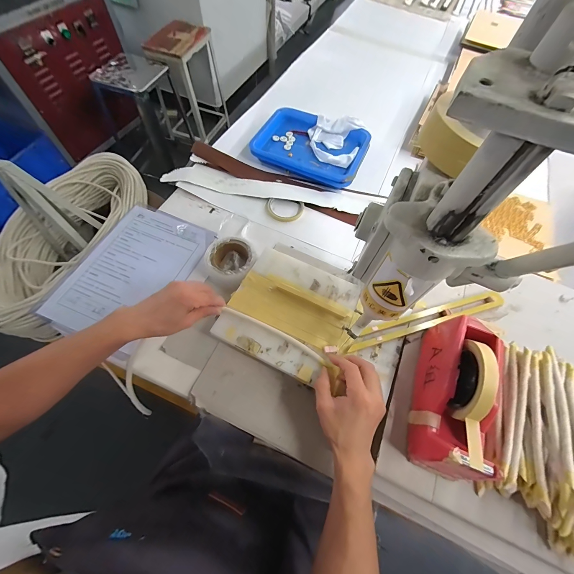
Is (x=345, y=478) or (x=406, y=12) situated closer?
(x=345, y=478)

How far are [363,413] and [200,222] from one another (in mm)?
519

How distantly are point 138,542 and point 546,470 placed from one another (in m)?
0.47

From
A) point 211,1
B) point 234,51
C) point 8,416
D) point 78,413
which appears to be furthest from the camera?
point 234,51

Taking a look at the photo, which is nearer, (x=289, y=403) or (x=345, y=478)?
(x=345, y=478)

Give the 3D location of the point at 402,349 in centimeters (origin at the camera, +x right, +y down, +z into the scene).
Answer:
(19.2, 10.4, 44.3)

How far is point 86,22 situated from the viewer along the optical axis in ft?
3.94

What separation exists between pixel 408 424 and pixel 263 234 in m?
0.45

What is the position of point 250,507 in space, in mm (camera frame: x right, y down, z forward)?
(-64, 388, 469)

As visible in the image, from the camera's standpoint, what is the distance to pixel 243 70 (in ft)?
5.75

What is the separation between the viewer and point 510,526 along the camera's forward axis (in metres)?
0.34

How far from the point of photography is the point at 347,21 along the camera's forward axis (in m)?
1.08

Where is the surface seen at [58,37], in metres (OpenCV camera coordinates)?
(-0.969, -1.056, 1.129)

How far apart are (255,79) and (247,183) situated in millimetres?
1746

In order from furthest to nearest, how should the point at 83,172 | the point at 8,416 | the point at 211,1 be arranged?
1. the point at 211,1
2. the point at 83,172
3. the point at 8,416

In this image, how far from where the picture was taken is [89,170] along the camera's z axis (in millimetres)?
858

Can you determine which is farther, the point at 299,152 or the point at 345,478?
the point at 299,152

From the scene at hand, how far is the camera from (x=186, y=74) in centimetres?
131.5

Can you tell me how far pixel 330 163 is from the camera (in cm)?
68.7

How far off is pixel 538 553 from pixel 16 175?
1180 mm

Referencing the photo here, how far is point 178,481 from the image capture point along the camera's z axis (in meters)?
0.50

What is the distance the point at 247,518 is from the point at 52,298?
529mm

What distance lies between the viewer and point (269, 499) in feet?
1.63
